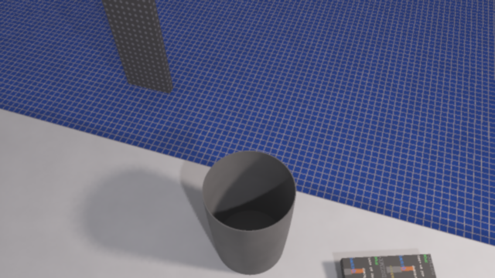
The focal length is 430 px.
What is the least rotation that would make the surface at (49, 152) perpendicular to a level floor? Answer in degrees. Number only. 90
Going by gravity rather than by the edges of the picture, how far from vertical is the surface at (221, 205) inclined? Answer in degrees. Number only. 3
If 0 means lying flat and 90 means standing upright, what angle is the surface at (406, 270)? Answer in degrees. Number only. 8
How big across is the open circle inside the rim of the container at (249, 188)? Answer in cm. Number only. 12.5
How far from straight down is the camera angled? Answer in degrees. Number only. 38
